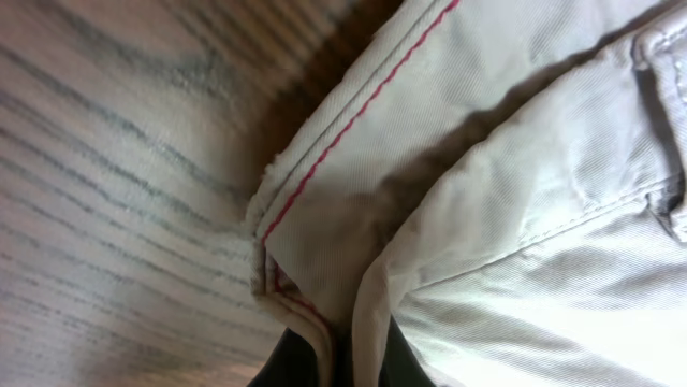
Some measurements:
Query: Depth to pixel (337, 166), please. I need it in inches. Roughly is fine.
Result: I'd estimate 3 in.
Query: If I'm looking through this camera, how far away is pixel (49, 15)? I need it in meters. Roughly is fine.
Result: Somewhere near 0.06 m.
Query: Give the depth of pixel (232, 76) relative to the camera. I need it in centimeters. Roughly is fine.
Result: 6 cm from the camera.
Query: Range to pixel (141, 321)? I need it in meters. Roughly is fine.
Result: Estimated at 0.09 m.
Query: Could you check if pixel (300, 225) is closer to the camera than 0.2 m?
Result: yes
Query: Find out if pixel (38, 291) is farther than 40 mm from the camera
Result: yes
